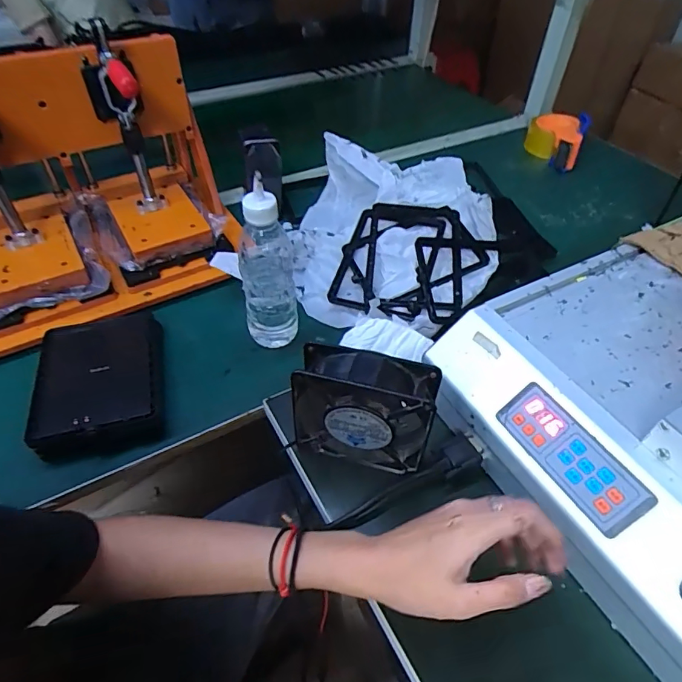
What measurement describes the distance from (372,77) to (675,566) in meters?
1.260

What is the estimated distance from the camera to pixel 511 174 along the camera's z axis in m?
0.897

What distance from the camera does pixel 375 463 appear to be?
45.3 cm

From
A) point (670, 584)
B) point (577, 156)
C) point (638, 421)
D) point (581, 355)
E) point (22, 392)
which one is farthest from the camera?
point (577, 156)

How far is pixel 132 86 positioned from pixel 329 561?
0.479m

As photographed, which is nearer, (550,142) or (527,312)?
(527,312)

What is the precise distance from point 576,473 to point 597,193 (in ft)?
2.136

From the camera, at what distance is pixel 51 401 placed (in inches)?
18.64

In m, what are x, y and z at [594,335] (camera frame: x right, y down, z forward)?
(0.224, -0.005, 0.419)

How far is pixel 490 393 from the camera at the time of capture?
0.405 meters

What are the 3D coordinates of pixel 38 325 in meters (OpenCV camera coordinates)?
(-0.353, -0.018, 0.553)

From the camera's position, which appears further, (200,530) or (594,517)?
(200,530)

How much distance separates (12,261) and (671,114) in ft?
6.795

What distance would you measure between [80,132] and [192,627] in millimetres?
579

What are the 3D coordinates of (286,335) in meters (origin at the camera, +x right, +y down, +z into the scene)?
(-0.065, -0.006, 0.562)

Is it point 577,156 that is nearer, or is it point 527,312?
point 527,312

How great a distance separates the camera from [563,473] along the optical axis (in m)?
0.355

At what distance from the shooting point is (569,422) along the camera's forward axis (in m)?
0.363

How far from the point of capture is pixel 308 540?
1.183 ft

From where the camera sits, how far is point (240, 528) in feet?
1.246

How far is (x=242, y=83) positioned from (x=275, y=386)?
982 millimetres

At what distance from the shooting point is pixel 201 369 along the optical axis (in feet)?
1.811

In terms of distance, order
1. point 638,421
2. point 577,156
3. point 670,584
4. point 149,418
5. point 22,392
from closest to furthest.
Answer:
point 670,584
point 638,421
point 149,418
point 22,392
point 577,156
